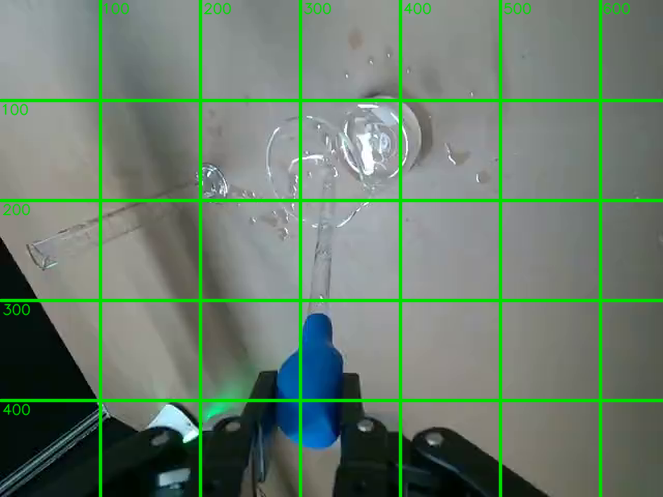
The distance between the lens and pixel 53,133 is 77.1 centimeters.
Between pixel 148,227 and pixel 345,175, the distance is 45.2 centimeters.
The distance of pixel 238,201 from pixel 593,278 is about 42.5 centimeters.
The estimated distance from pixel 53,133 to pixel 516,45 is 83.0 centimeters.
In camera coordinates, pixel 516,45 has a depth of 30.3 centimeters.
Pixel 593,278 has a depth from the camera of 34.5 centimeters.
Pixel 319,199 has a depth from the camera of 47.3 centimeters.
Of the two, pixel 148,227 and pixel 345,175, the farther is pixel 148,227.
